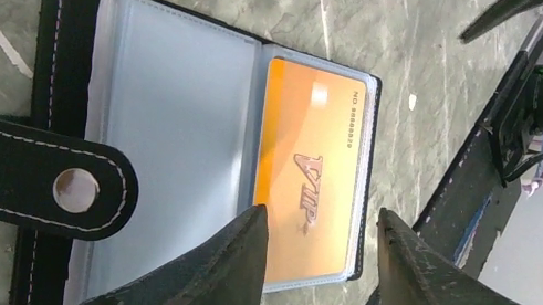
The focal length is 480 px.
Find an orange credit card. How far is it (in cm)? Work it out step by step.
Position in the image: (314, 100)
Edge pixels: (296, 279), (317, 69)
Apparent size = √((317 − 296)² + (279 − 69)²) = 211 px
Real size ≈ 8.6 cm
Depth = focal length × real size ÷ apparent size = 480 × 8.6 ÷ 211 = 19.6 cm
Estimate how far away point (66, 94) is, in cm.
12.8
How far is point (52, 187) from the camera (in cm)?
10.4
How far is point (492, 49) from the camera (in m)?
0.40
